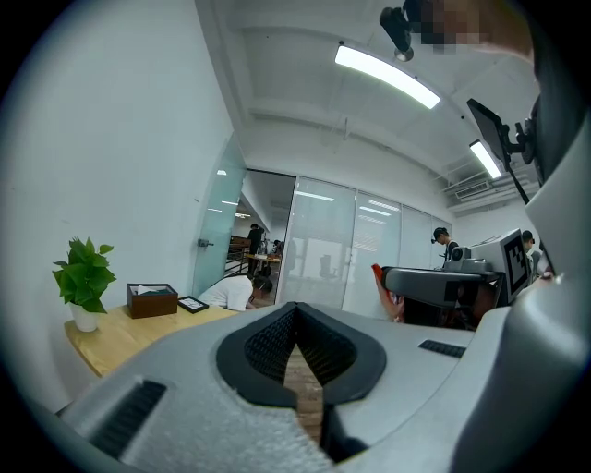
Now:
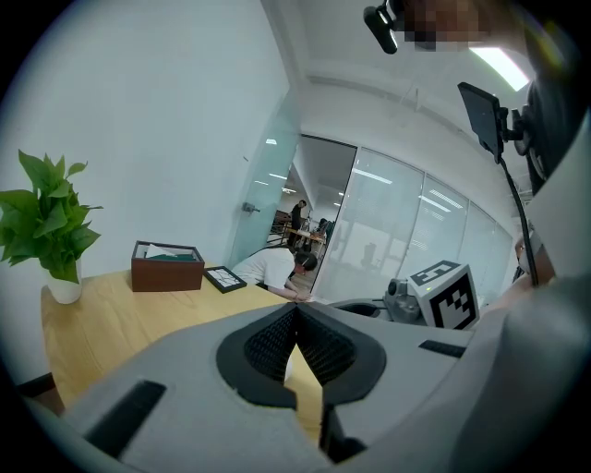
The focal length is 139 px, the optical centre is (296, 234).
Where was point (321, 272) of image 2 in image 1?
[280, 290]
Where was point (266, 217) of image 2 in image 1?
[221, 248]
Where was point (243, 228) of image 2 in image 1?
[200, 263]
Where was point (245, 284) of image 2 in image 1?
[207, 306]
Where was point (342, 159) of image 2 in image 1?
[285, 184]
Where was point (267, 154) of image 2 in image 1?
[216, 191]
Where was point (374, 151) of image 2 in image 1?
[311, 178]
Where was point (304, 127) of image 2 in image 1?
[248, 162]
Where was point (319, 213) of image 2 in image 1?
[275, 234]
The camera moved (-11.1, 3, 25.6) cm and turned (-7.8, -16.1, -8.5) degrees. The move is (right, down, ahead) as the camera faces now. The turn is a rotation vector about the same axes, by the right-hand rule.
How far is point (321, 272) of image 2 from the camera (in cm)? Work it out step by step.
Match in image 1: (280, 290)
Lens distortion: small
Without the rotation = (280, 290) rotated by (7.8, 16.1, 8.5) degrees = (313, 269)
Parallax in x = 313 - 321 = -8 px, too small to triangulate
Estimated depth ≈ 192.5 cm
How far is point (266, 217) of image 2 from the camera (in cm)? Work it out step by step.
Match in image 1: (221, 248)
Lens distortion: small
Without the rotation = (221, 248) rotated by (7.8, 16.1, 8.5) degrees = (266, 221)
Parallax in y = 221 - 217 = 4 px, too small to triangulate
Estimated depth ≈ 170.7 cm
